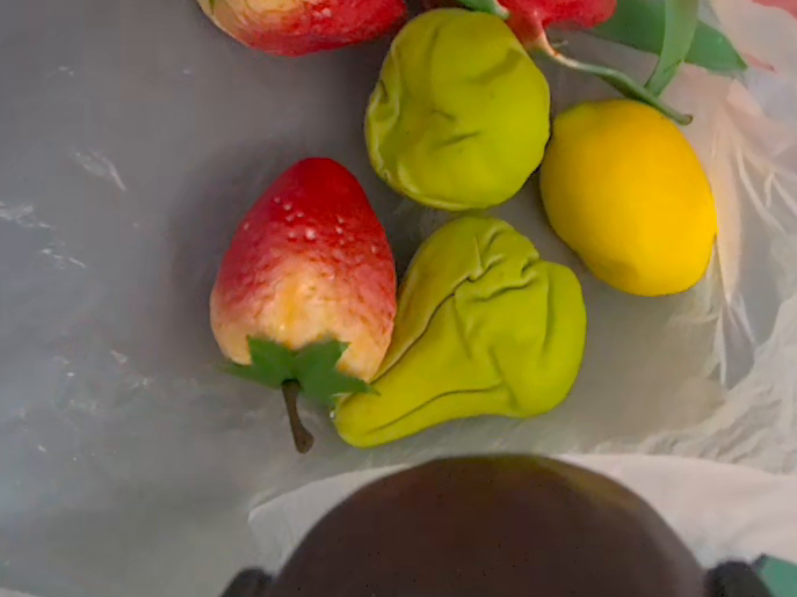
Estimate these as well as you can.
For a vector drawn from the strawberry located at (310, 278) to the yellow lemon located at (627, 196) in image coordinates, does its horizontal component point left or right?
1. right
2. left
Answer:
1. right
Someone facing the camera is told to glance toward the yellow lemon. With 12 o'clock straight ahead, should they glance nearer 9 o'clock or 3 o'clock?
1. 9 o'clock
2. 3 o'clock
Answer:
1. 9 o'clock
